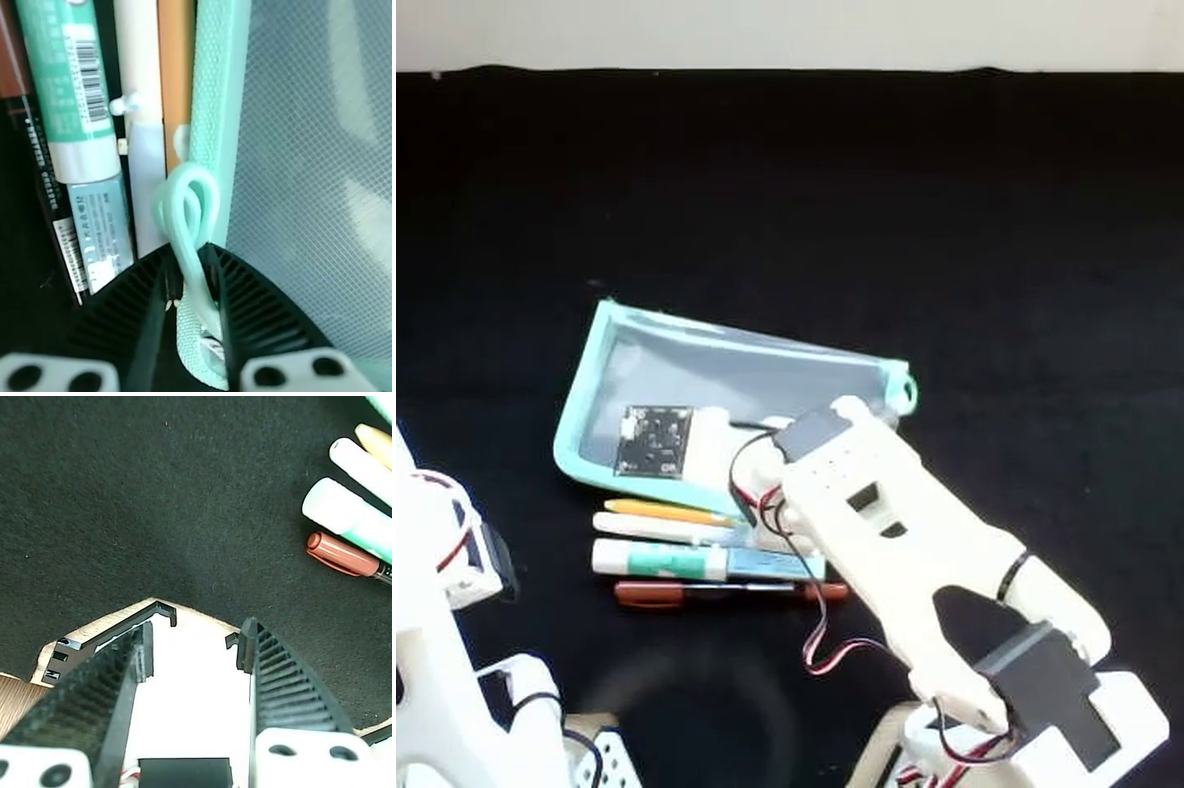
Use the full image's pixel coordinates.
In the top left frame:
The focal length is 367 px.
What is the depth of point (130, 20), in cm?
12.0
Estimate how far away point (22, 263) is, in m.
0.152
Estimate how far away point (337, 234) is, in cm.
16.6
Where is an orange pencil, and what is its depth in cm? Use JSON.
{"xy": [175, 73], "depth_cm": 12.9}
